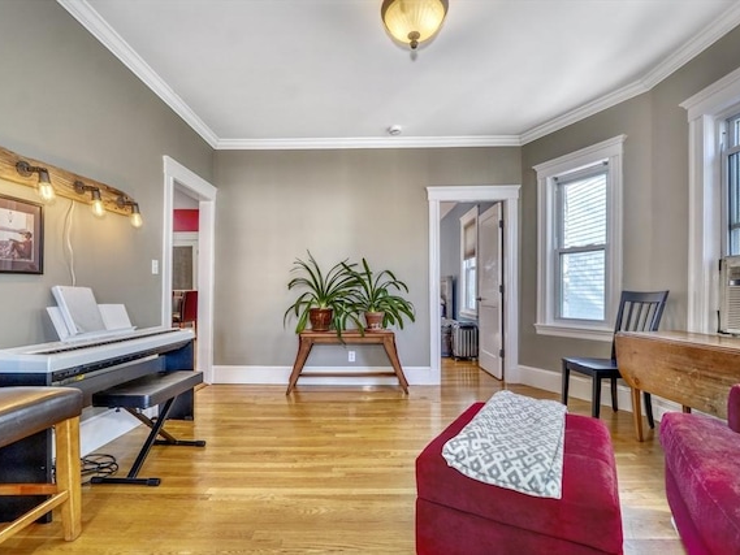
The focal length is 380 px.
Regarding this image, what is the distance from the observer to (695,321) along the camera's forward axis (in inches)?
100

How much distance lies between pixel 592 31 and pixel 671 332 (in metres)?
1.90

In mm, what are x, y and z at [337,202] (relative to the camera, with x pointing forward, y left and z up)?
(3946, 344, 782)

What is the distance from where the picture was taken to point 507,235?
13.1 ft

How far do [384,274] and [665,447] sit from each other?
8.92 feet

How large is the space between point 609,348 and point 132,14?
4.05m

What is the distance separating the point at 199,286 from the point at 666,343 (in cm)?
377

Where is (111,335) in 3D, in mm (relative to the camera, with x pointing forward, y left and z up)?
(2008, 1398, -316)

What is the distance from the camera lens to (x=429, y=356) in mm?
3927

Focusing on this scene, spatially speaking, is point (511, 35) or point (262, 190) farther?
point (262, 190)

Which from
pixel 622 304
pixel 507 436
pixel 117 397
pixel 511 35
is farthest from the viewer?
pixel 622 304

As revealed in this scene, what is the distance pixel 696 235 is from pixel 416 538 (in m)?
2.61

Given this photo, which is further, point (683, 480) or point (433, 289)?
point (433, 289)

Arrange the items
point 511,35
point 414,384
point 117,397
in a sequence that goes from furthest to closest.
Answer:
point 414,384 → point 511,35 → point 117,397

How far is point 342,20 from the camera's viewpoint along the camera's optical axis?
217 centimetres

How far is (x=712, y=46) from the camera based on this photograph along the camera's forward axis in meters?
2.44

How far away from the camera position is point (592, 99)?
3.18m

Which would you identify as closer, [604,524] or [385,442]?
[604,524]

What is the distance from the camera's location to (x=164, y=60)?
8.30 feet

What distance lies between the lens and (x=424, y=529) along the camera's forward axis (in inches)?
49.1

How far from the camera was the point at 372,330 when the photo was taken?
3581 millimetres

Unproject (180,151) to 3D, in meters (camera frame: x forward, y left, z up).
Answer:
(3.19, 1.62, 1.07)

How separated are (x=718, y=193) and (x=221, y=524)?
333 cm
